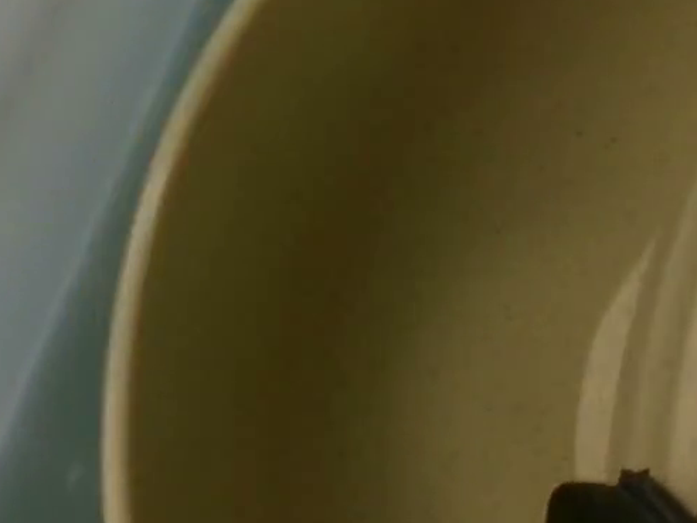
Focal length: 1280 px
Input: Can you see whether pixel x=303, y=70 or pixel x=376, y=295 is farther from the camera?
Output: pixel x=376, y=295
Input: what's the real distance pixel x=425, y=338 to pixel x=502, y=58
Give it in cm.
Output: 5.7 centimetres
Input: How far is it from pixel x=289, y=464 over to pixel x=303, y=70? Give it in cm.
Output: 7.2 centimetres
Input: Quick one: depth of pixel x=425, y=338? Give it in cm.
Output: 26.0 centimetres
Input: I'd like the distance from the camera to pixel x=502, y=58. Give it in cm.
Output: 25.1 centimetres
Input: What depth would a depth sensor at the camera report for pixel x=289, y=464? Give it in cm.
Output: 23.6 centimetres
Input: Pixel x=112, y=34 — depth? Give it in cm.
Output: 21.0 centimetres
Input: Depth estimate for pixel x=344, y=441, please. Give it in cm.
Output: 24.7 centimetres
